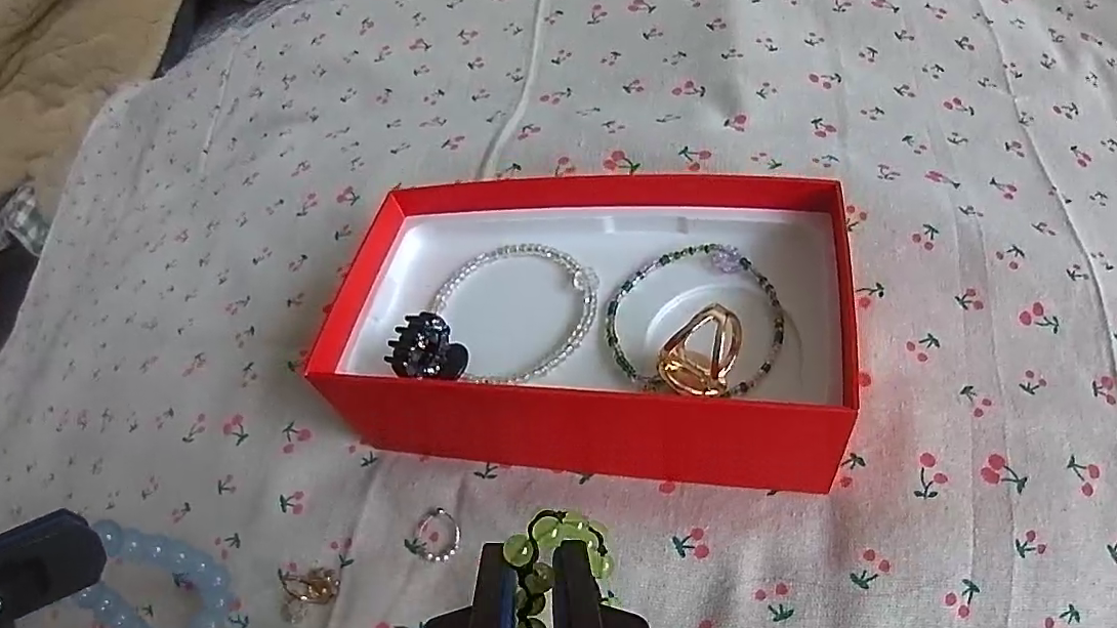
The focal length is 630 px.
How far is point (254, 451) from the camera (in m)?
0.257
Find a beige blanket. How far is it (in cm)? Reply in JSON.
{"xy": [69, 5], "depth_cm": 57.5}
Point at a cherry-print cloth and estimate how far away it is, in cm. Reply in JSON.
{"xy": [1002, 495], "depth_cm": 16.6}
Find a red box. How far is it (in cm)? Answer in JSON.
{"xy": [649, 435], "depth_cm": 18.3}
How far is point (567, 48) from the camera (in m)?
0.348
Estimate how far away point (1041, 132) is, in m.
0.237
